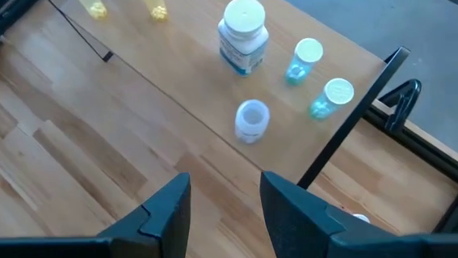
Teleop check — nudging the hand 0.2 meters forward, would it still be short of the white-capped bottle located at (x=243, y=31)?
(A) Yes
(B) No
B
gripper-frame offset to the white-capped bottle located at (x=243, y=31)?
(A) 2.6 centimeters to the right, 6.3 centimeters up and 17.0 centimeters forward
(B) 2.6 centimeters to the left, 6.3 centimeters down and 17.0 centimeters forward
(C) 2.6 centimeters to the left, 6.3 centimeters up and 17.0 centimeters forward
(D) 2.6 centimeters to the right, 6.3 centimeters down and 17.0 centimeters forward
A
